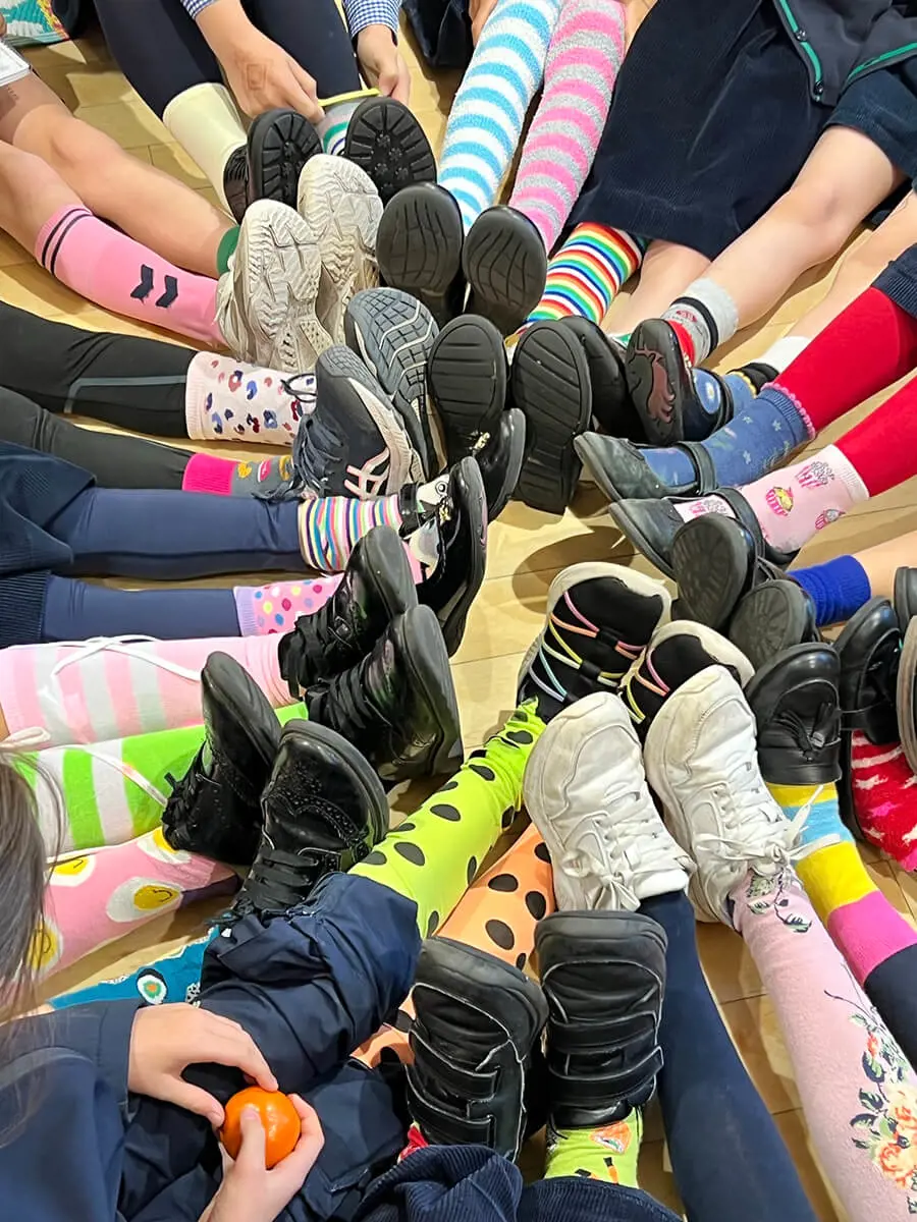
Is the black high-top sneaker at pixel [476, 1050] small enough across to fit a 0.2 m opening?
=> yes
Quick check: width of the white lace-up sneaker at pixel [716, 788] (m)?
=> approximately 0.09 m
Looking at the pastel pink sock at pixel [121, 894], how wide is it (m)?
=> approximately 0.07 m
